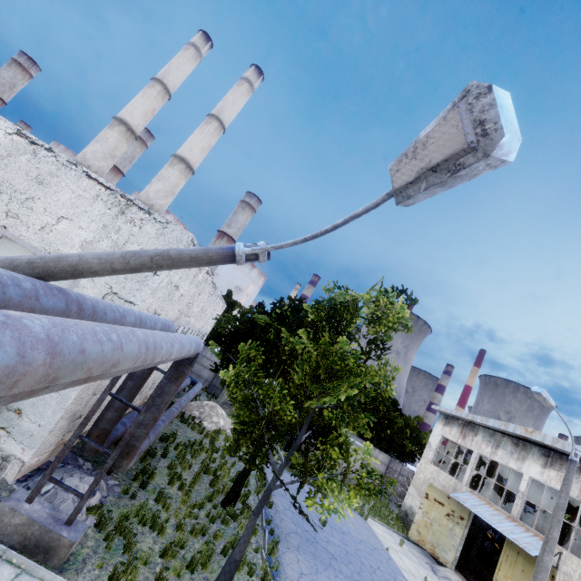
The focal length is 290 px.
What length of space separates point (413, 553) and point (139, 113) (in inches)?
1743

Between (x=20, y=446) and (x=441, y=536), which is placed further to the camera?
(x=441, y=536)

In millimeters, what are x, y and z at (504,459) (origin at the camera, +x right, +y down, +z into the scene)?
(14638, 11593, 19891)

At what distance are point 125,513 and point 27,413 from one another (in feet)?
12.7

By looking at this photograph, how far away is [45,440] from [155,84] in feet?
116

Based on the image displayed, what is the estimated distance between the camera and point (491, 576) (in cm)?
2331

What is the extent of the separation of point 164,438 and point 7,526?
8.14m

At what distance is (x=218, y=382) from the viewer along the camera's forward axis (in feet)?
95.6

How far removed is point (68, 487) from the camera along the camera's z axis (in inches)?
259

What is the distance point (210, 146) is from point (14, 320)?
34.4 metres

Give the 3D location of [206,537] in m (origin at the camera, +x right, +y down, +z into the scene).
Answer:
(-2.76, 8.13, 9.55)

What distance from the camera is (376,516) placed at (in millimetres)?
21531

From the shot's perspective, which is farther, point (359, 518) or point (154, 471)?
point (359, 518)

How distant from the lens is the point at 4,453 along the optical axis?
7508 millimetres

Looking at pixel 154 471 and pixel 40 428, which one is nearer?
pixel 40 428

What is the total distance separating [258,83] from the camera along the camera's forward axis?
3378 cm

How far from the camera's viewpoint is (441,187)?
6.93 ft

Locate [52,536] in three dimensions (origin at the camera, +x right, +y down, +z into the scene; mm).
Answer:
(-5053, 5207, 6160)

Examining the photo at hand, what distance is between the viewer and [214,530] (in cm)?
1012

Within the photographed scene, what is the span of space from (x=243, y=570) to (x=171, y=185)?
29.8m

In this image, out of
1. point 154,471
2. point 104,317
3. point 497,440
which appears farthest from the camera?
point 497,440

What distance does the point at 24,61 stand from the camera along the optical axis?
7994 cm

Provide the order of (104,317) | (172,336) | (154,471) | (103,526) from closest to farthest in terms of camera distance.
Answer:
(104,317) → (172,336) → (103,526) → (154,471)
